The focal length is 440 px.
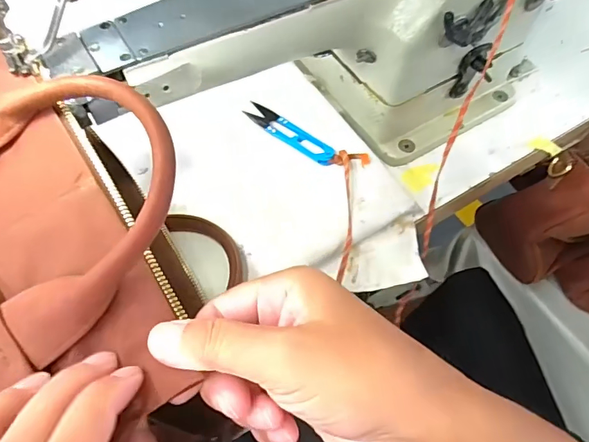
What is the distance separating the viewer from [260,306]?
0.693ft

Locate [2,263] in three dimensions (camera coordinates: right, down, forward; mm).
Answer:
(-141, 20, 214)

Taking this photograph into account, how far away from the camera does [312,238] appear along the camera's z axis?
0.360 m

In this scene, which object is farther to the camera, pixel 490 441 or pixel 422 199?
pixel 422 199

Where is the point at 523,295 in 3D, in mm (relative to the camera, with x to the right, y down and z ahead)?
(303, 98, 587)

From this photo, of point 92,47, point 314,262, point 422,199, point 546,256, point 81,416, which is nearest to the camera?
point 81,416

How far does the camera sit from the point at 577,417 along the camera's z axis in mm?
601

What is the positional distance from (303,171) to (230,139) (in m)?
0.075

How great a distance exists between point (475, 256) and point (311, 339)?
51.1cm

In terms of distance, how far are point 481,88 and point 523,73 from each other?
73 millimetres

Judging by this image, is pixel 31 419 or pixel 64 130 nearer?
pixel 31 419

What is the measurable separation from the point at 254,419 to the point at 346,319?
59mm

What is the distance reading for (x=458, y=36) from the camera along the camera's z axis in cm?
31.9

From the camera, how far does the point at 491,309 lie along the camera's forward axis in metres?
0.509

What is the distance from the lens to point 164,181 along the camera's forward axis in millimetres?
210

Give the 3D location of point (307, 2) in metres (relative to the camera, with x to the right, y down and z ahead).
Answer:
(0.008, -0.144, 0.294)

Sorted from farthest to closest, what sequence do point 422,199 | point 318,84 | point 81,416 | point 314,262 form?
1. point 318,84
2. point 422,199
3. point 314,262
4. point 81,416

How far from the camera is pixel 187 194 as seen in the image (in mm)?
379

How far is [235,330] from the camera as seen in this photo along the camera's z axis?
0.184 m

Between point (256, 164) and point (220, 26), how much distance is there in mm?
141

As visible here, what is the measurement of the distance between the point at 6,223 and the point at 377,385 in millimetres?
191

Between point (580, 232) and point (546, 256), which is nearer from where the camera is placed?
point (580, 232)

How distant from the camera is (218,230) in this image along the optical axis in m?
0.338
